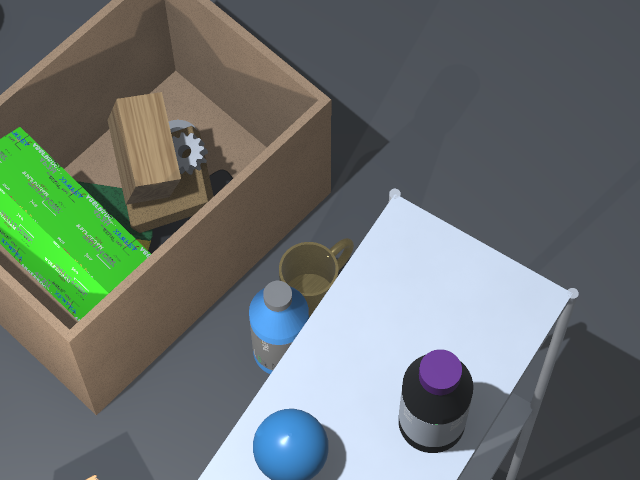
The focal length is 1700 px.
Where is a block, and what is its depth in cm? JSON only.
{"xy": [143, 148], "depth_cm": 181.6}
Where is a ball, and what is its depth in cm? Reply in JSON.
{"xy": [290, 445], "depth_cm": 123.7}
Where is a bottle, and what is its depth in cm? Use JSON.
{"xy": [275, 322], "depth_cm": 178.8}
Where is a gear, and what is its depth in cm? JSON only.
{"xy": [194, 155], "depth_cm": 187.7}
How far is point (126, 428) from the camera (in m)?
1.876
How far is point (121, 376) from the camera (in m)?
1.863
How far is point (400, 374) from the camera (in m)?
1.319
